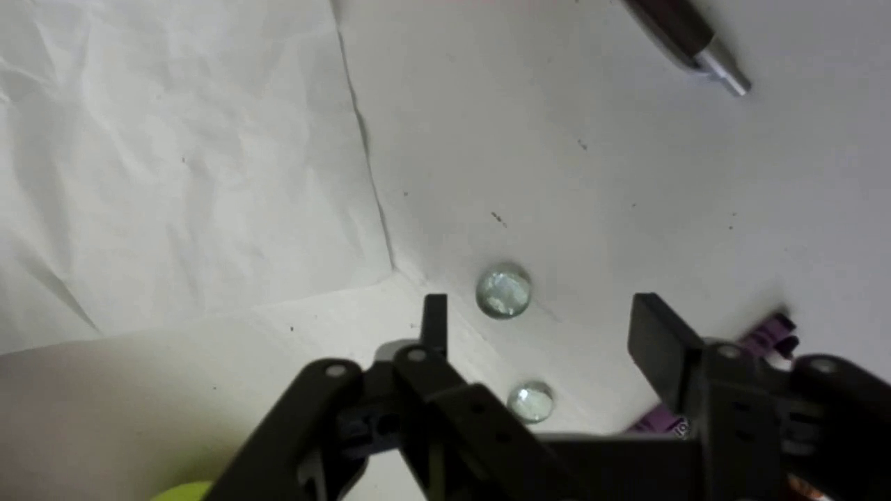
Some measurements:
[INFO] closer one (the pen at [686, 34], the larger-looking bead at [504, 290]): The pen
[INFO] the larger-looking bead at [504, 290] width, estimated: 2.2 cm
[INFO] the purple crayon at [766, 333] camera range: 20.3 cm
